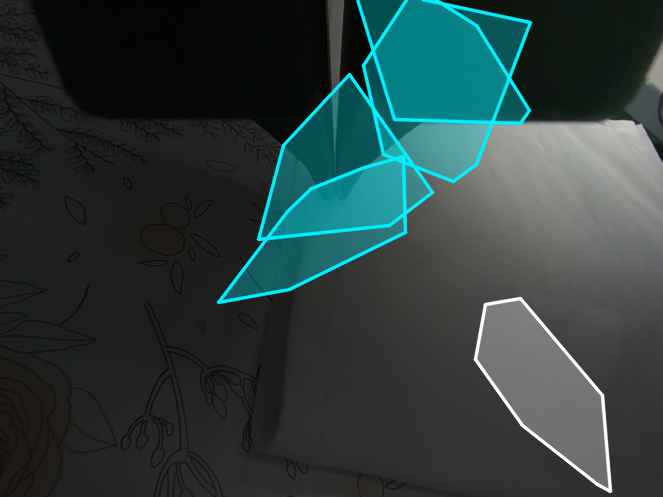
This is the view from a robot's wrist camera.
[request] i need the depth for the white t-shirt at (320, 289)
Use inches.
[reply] 5.6
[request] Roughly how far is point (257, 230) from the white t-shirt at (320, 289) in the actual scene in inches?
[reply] 1.2
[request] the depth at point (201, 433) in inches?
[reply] 3.9
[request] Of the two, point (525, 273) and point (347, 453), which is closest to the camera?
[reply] point (347, 453)
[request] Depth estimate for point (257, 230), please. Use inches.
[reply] 5.6
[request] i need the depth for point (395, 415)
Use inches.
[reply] 5.2
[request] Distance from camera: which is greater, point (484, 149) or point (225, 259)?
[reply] point (484, 149)
